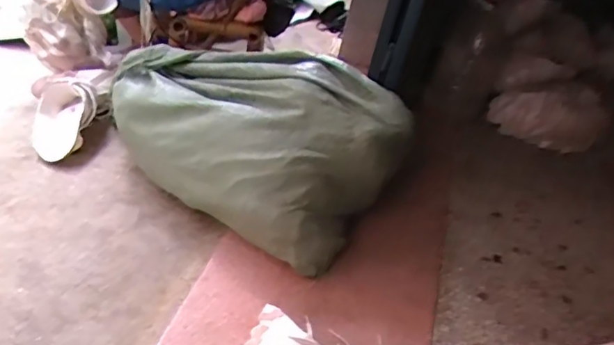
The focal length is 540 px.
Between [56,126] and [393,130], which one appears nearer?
[393,130]

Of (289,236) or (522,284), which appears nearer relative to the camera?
(289,236)

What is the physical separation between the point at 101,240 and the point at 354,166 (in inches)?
23.63

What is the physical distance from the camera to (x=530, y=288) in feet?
4.322

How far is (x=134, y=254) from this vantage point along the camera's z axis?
3.884 feet

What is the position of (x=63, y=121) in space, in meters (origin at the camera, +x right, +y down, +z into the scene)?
(-0.682, -0.144, 1.508)

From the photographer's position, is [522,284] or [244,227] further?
[522,284]

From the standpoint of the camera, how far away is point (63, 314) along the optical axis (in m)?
1.048

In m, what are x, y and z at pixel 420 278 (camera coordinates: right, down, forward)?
(0.265, 0.249, 1.260)

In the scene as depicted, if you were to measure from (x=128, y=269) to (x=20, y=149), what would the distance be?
0.528m

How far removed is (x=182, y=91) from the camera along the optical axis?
4.254 ft

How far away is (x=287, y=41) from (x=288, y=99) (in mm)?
1279

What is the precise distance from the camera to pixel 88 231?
1226 millimetres

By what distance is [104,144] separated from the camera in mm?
1555

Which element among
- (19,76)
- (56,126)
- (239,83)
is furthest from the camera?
(19,76)

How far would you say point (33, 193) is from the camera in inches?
52.48

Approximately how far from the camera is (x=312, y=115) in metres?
1.149

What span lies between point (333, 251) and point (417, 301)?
221 mm

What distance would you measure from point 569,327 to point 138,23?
1463 mm

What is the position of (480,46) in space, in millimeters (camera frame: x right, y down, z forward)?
(606, -441, 1877)

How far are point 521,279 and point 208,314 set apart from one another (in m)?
0.772

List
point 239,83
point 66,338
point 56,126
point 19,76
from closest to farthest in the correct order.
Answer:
point 66,338
point 239,83
point 56,126
point 19,76

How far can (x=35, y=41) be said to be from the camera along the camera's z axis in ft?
5.123
